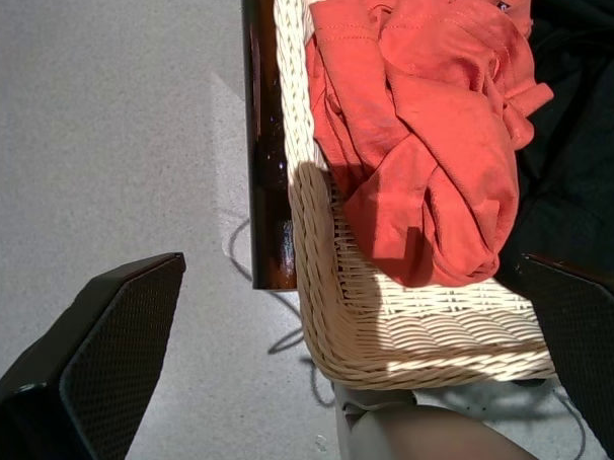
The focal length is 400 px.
[INFO] larger camera distance pixel [349, 47] or pixel [525, 304]: pixel [525, 304]
[INFO] distance from camera to pixel [198, 152] (cm): 62.6
[INFO] pixel [427, 64] z-depth (cm): 23.2
[INFO] camera-to-pixel [504, 117] distance (cm): 23.9
[INFO] farther of pixel [264, 82] and pixel [469, 147]: pixel [264, 82]
[INFO] pixel [264, 82] / pixel [469, 147] distance (cm): 15.4
